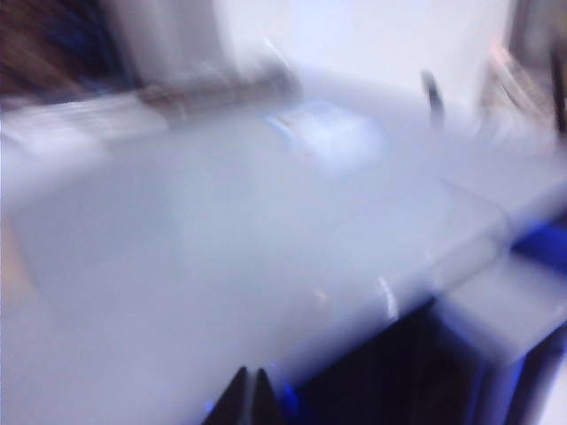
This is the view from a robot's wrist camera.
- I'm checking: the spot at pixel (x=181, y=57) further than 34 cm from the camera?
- yep
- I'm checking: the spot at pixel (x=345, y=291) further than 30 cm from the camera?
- nope
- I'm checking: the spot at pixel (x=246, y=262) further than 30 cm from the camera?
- nope
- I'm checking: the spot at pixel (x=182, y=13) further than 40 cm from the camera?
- yep
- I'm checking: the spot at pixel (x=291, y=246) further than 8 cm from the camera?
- yep
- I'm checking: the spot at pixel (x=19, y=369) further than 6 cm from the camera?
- yep
